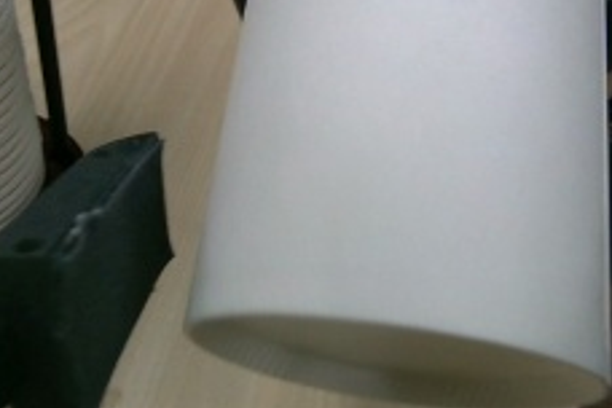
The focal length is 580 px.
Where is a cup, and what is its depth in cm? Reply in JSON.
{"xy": [420, 100], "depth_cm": 6.8}
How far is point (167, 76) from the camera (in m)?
0.306
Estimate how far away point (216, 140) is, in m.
0.275
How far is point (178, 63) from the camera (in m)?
0.318
